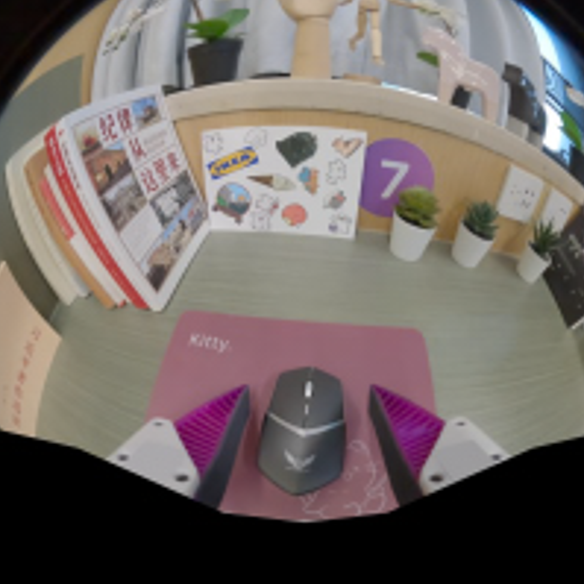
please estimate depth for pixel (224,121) 0.264 metres.
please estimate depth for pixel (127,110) 0.177 metres.
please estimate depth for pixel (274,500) 0.147 metres.
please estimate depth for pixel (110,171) 0.179 metres.
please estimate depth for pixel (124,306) 0.274 metres.
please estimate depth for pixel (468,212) 0.290 metres.
